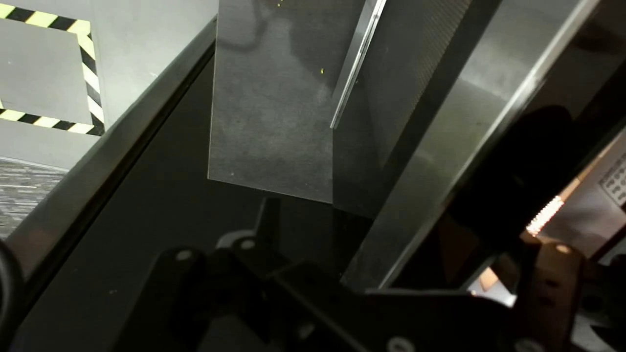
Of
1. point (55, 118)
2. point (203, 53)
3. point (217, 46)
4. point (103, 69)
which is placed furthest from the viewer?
point (55, 118)

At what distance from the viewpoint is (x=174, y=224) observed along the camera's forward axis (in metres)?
0.450

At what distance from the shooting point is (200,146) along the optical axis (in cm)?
58.4

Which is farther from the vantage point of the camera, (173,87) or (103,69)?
(103,69)

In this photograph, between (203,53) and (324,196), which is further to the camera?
(203,53)

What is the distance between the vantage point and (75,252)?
39.1 cm

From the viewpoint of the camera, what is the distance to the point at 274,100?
44.9 cm

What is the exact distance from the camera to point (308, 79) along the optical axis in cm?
43.1

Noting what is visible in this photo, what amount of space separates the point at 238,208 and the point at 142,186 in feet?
0.438

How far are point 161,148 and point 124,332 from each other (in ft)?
1.735

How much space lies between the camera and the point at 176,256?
4.14 inches

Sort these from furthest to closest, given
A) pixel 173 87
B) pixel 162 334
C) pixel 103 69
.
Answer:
pixel 103 69
pixel 173 87
pixel 162 334

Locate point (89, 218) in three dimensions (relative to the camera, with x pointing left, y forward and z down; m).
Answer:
(0.269, 0.431, 0.050)

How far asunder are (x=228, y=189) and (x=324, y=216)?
145mm

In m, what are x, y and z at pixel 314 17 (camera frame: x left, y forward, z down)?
(-0.001, 0.385, -0.171)

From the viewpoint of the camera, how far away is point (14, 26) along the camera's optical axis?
127.9 centimetres

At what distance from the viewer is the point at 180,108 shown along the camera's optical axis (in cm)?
66.5

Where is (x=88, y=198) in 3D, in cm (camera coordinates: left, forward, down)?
(28.6, 45.5, 2.7)

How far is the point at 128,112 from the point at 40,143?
1.294m

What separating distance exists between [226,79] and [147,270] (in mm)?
236

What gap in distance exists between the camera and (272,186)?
0.535 m

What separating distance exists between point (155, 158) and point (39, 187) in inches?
63.23
